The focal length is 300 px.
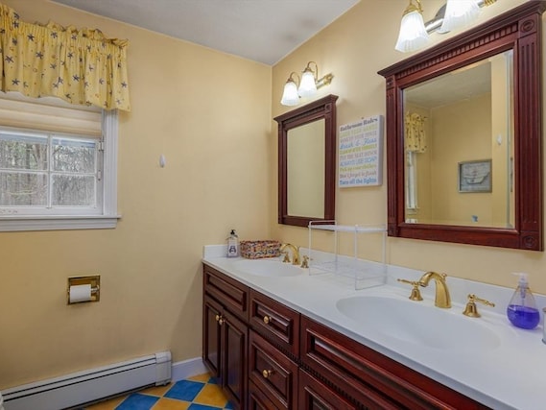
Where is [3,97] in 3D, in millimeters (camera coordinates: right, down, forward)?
(-1480, -589, 1650)

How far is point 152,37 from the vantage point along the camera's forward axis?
2025 millimetres

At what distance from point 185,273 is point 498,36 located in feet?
6.85

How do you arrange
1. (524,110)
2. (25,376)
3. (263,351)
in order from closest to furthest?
1. (524,110)
2. (263,351)
3. (25,376)

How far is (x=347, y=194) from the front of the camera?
5.78 ft

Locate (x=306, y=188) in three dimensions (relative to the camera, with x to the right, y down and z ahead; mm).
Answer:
(230, -112, 2086)

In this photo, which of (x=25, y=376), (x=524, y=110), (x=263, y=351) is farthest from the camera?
(x=25, y=376)

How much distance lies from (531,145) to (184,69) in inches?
79.4

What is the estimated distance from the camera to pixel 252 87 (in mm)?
2419

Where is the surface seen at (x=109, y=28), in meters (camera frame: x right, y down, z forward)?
(-1.03, -1.11, 1.90)

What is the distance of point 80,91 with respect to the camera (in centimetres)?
177

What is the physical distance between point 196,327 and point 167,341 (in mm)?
208

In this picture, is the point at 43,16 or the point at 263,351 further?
the point at 43,16

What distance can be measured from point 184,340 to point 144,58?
196cm

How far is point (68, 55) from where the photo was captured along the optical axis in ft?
5.69

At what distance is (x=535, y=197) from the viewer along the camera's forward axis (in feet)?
3.30

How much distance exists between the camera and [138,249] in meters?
1.99

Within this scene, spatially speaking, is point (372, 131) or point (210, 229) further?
point (210, 229)

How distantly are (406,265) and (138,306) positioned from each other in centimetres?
167

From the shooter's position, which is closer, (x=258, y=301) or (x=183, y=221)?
(x=258, y=301)

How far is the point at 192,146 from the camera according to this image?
2.17 m

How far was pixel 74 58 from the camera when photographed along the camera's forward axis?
1.75 metres

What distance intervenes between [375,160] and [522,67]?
2.16ft
